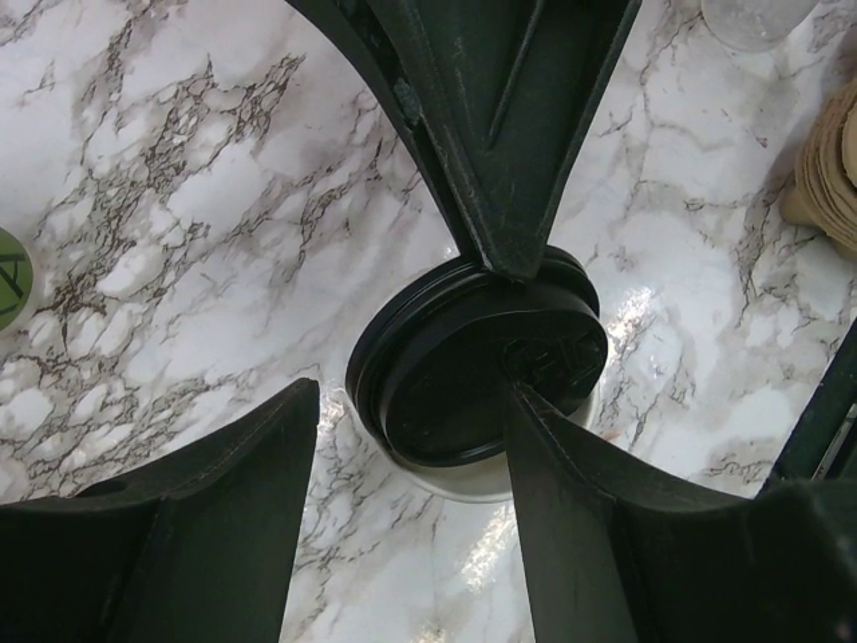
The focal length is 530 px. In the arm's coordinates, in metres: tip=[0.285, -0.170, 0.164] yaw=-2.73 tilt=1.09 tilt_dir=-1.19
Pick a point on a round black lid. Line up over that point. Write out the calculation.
Round black lid: pixel (449, 389)
Going straight down, the gripper lands at: (409, 394)
Gap right in the picture: about 0.012 m
Gap up in the picture: about 0.002 m
Picture right, in the arm's axes = (cos(yaw), sin(yaw)) = (cos(-2.73), sin(-2.73)) = (-0.916, -0.400)
Picture up, in the arm's axes = (-sin(yaw), cos(yaw)) = (0.400, -0.916)
Move = gap right * picture right + gap up * picture up = 0.012 * (-0.916, -0.400) + 0.002 * (0.400, -0.916) = (-0.010, -0.007) m
Goal = tip + move = (0.285, -0.170) + (-0.010, -0.007) = (0.275, -0.177) m
Distance to move = sqrt((-0.010)^2 + (-0.007)^2) = 0.012 m
Lined up already (within 0.02 m)? 0.012 < 0.02, so yes
